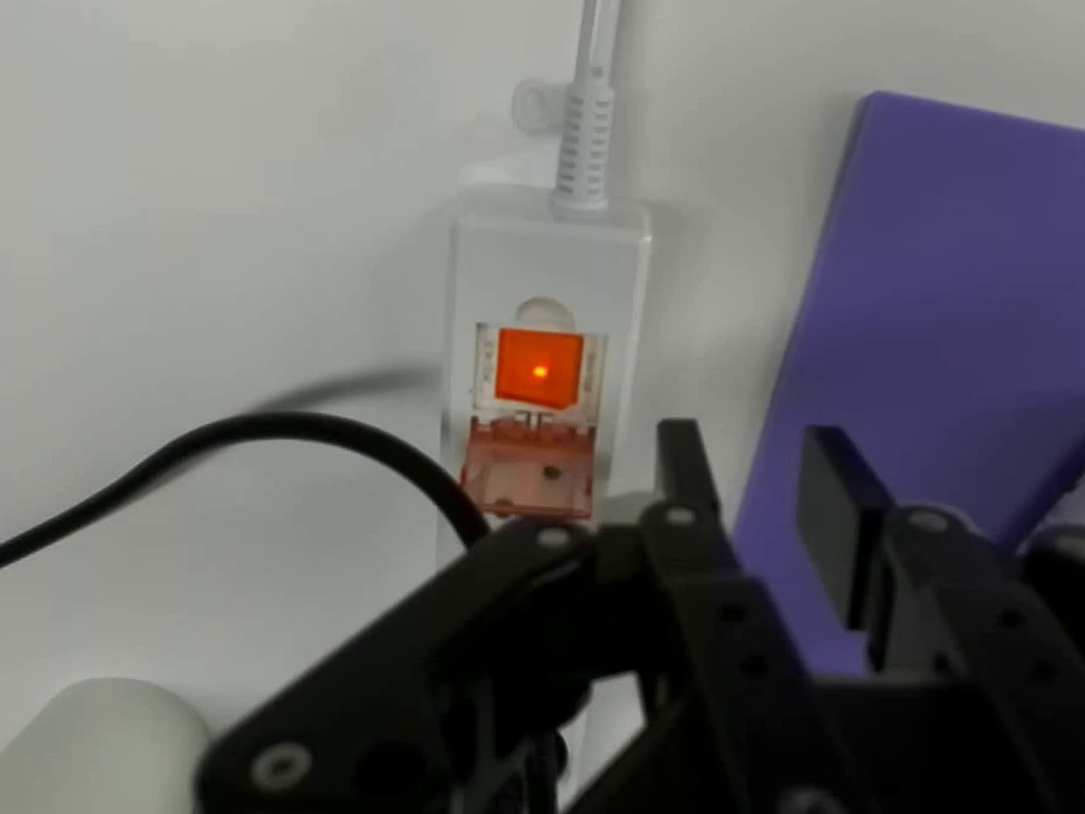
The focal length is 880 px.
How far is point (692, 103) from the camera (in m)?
0.235
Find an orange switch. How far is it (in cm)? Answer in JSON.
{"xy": [535, 357], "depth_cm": 22.6}
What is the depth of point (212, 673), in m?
0.312
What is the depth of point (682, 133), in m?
0.239
